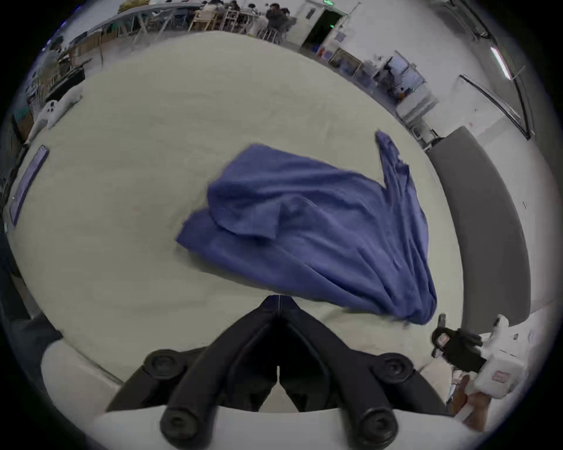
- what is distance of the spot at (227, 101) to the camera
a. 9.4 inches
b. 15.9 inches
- a. 9.4 inches
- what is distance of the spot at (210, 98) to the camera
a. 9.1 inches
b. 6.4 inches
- a. 9.1 inches
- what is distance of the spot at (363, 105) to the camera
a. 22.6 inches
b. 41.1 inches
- a. 22.6 inches
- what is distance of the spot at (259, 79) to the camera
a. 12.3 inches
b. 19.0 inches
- a. 12.3 inches
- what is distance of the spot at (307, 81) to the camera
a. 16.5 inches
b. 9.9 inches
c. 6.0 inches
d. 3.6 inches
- a. 16.5 inches
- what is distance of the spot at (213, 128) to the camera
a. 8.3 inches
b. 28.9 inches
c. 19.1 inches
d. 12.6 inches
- a. 8.3 inches
